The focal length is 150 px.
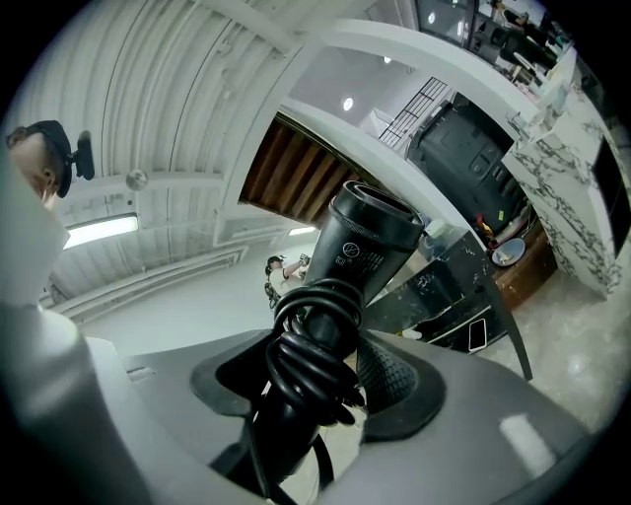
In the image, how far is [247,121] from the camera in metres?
1.201

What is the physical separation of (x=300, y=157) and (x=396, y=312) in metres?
2.255

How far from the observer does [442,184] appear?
888 millimetres

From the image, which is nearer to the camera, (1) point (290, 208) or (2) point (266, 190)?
(2) point (266, 190)

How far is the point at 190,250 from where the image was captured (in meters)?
2.117

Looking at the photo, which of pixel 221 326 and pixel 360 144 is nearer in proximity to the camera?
pixel 360 144

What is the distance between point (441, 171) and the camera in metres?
0.833

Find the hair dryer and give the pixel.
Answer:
(370, 248)

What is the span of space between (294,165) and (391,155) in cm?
152.5

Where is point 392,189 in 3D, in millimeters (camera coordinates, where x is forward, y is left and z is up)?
(2055, -1215, 1009)

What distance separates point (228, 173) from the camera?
1.499 m

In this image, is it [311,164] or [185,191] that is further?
[311,164]

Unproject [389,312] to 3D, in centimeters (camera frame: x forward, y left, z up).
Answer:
(45.9, -25.7, -19.7)

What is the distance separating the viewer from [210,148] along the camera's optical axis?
1.288m

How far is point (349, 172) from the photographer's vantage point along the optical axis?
2300 mm

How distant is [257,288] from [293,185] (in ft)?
6.731

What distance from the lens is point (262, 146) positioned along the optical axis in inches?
67.50

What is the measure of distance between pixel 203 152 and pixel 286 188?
1292 mm
